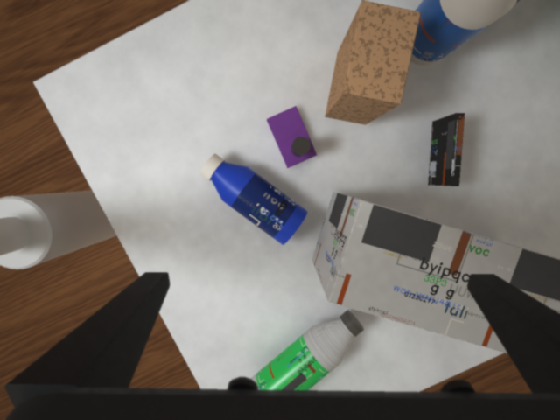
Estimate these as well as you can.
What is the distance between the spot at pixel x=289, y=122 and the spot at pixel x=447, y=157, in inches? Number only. 7.2
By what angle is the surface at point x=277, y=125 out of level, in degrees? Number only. 0
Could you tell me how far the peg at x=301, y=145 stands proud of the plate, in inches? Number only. 1.7
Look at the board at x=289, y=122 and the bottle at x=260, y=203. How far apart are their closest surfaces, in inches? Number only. 1.1
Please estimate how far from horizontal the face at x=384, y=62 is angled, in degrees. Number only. 0
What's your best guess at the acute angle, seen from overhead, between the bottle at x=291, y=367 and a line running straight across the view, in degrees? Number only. 42
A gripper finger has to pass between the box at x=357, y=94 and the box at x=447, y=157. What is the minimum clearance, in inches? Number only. 3.1
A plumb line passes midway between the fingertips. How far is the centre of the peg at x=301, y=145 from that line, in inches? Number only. 2.7
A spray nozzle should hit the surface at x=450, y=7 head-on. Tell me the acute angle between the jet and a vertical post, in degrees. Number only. 90
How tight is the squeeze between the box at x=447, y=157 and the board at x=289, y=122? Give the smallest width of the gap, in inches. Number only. 5.5
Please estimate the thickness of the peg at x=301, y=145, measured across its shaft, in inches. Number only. 0.8
